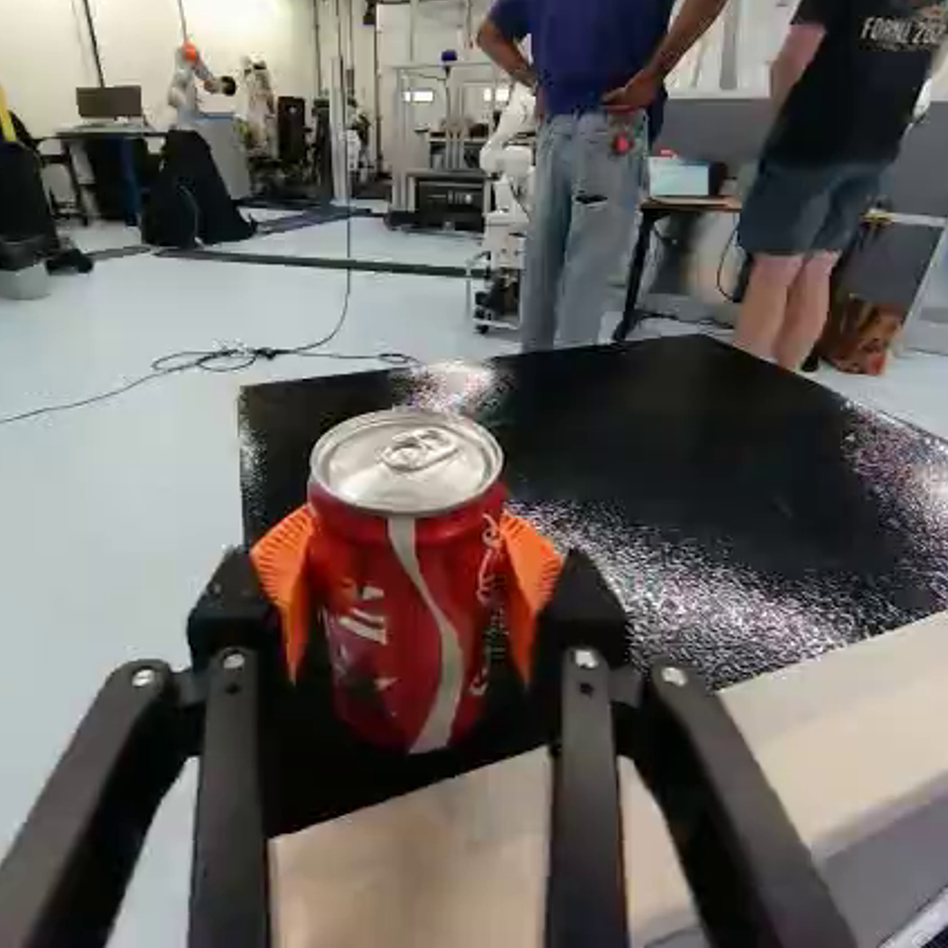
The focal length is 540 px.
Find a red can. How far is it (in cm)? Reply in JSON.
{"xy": [411, 583], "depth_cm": 15.7}
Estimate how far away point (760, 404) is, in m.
0.423
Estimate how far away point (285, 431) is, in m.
0.376
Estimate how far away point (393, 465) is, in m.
0.165
